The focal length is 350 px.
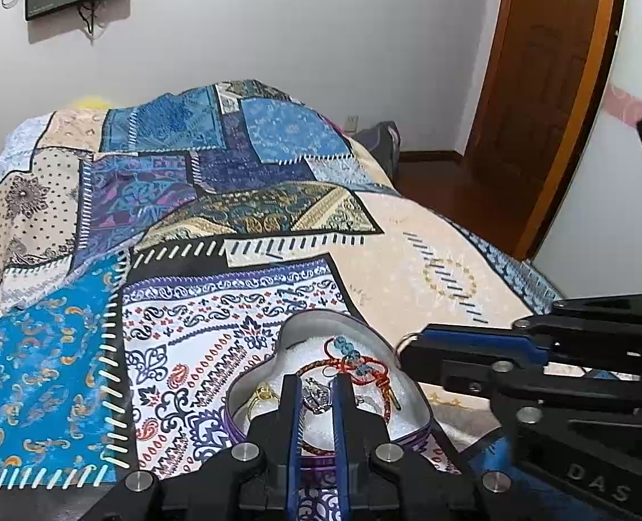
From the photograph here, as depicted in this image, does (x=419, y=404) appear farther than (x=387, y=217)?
No

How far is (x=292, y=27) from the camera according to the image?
124.3 cm

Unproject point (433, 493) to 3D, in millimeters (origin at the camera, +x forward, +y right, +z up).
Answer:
(58, 24, -48)

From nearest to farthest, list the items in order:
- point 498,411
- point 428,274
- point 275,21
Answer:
point 498,411 < point 428,274 < point 275,21

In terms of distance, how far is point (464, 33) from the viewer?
155.2 cm

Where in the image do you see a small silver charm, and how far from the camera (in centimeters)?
(315, 396), 16.5 centimeters

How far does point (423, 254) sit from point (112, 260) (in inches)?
11.55

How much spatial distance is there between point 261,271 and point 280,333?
9.4cm

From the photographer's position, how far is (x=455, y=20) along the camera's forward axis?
1474 mm

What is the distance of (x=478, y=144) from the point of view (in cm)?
189.2

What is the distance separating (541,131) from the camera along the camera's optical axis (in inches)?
55.32

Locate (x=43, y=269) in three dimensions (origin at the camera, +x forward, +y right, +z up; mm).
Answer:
(360, -375, 0)

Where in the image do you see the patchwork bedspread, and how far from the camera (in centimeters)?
[36,385], 16.4 centimeters

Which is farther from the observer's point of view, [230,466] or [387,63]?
[387,63]

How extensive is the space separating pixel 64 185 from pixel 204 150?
26.9cm

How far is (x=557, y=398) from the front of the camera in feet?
0.262

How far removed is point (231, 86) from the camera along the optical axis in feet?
2.309

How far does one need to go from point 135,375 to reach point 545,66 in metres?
1.981

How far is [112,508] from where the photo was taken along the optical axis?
4.7cm

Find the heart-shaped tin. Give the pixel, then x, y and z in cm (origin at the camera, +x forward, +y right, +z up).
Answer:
(409,414), at (16.1, 4.5, -7.8)
